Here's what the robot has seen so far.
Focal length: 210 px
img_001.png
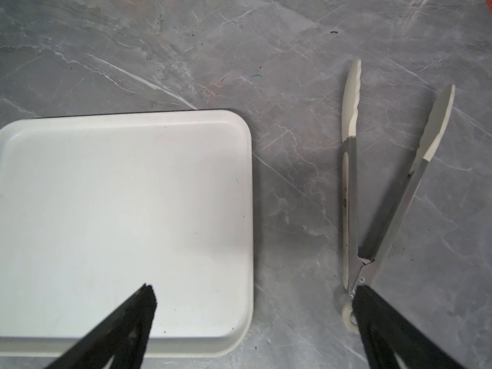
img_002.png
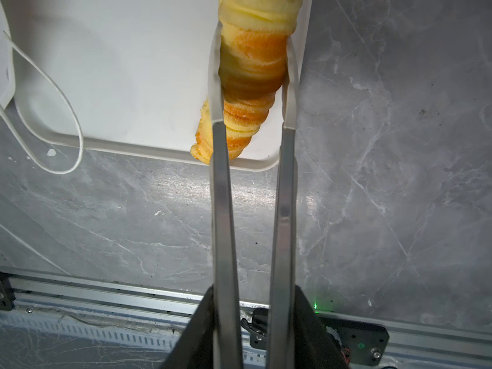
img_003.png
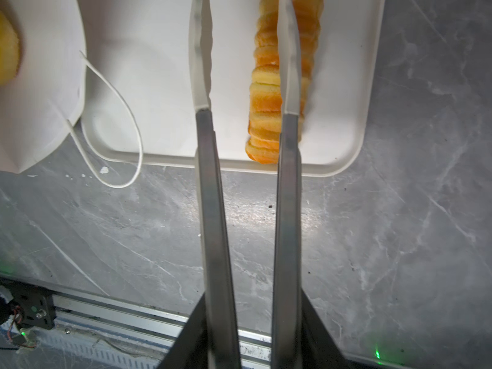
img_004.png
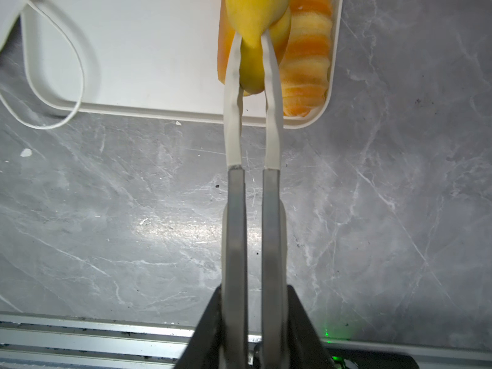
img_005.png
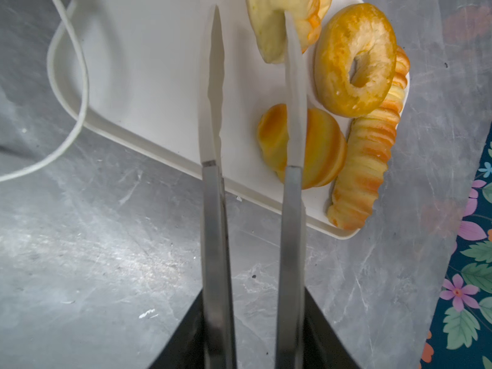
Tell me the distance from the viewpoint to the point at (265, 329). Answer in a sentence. The distance between the camera and the point at (265, 329) comes out to 0.222 m.
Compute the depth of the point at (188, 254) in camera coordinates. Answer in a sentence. The distance between the camera and the point at (188, 254) comes out to 0.179 m.
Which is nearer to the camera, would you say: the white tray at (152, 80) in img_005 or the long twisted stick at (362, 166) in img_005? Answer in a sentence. Between the white tray at (152, 80) in img_005 and the long twisted stick at (362, 166) in img_005, the one closer to the camera is the white tray.
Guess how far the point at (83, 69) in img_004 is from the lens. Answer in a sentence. The point at (83, 69) in img_004 appears at a camera distance of 0.218 m.
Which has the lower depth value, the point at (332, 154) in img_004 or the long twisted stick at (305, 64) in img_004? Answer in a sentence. Looking at the point at (332, 154) in img_004 and the long twisted stick at (305, 64) in img_004, what sits nearer the lens is the long twisted stick at (305, 64) in img_004.
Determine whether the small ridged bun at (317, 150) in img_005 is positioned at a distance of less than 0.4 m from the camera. Yep.
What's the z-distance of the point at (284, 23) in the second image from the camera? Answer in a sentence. The point at (284, 23) in the second image has a depth from the camera of 0.114 m.
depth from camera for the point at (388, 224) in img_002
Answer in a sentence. From where the picture was taken, the point at (388, 224) in img_002 is about 0.248 m away.
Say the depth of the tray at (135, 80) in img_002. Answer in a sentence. The estimated depth of the tray at (135, 80) in img_002 from the camera is 0.221 m.
